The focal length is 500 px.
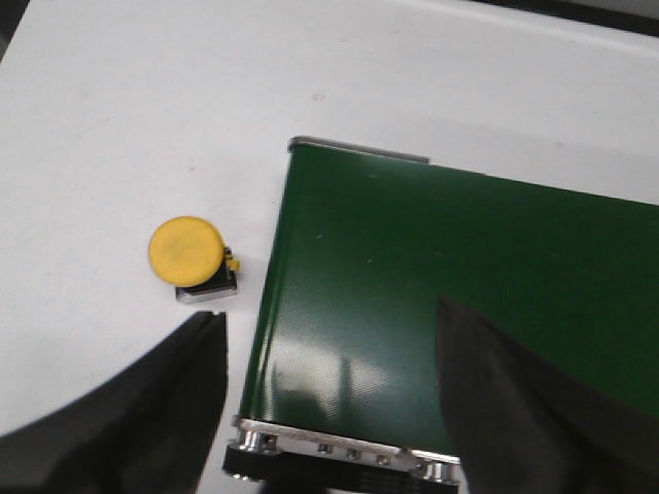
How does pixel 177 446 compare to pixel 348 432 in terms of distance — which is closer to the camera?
pixel 177 446

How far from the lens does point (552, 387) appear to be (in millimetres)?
82

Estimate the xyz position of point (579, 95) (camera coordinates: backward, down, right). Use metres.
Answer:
(-0.392, -0.099, 0.192)

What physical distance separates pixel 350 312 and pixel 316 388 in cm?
4.1

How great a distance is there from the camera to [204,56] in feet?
1.265

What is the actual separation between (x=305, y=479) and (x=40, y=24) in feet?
1.226

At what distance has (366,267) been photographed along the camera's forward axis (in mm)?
270

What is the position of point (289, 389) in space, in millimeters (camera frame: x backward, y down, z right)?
(-249, 81, -20)

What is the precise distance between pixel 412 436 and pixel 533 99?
271mm

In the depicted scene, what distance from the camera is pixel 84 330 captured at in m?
0.319

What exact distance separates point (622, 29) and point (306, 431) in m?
0.400

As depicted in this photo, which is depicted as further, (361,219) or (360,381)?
(361,219)

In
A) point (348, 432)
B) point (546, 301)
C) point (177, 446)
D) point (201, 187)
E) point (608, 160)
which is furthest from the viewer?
point (608, 160)

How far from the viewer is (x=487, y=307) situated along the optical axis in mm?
267

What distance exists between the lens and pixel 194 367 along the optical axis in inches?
3.82

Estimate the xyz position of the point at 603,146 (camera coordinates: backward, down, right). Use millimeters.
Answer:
(-378, -58, 203)

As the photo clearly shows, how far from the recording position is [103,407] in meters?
0.076

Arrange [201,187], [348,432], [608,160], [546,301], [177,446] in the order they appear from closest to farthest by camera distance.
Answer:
[177,446]
[348,432]
[546,301]
[201,187]
[608,160]

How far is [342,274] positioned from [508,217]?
0.099m

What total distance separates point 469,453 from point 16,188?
34.9 cm

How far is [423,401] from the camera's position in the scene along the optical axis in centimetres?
25.1

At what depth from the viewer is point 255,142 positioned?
14.33 inches

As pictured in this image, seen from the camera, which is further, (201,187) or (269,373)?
(201,187)
